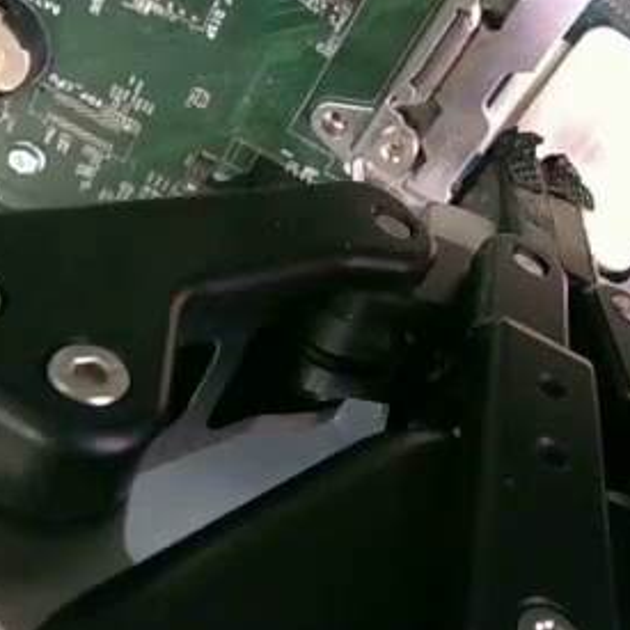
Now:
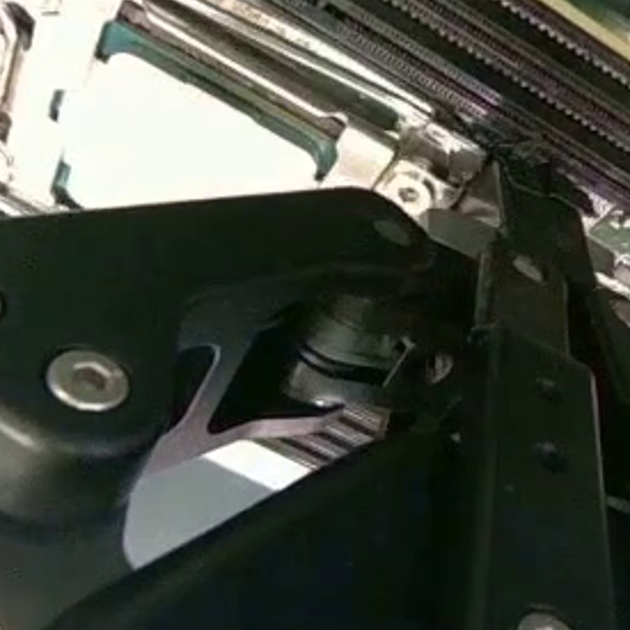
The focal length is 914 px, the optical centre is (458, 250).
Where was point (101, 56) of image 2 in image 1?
[573, 33]
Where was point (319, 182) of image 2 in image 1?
out of view
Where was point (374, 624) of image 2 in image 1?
on the gripper
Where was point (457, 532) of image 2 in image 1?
on the gripper
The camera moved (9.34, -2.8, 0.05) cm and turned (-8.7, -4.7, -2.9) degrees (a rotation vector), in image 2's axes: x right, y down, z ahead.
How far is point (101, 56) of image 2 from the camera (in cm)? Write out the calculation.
Same point in image 1: (573, 33)
Lens distortion: small
Corrected for the turn = (573, 33) rotated by (8.7, 4.7, 2.9) degrees = (673, -116)
Parallax in x = 673 - 101 = 572 px
Pixels from centre = 673 - 458 = 215 px
Depth = (focal length * move right - pixels from centre * move ahead) / parallax = (914 * 9.34 - 215 * 0.05) / 572 = (8536.76 - 10.75) / 572 = 8526.01 / 572 = 14.9 cm
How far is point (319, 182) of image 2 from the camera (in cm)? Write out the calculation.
Same point in image 1: out of view, so can't triangulate
Depth by eye: about 15.8 cm
